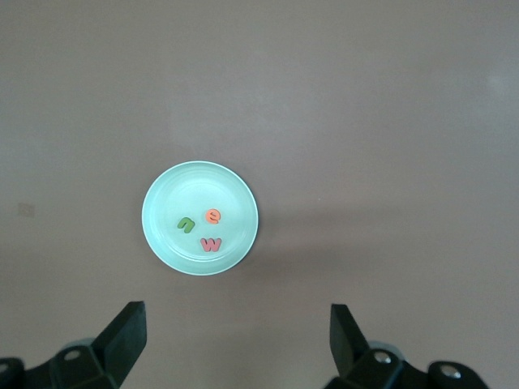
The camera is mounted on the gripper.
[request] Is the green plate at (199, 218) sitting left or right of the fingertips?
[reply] Left!
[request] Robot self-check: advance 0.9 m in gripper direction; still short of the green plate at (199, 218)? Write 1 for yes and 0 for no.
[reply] 0
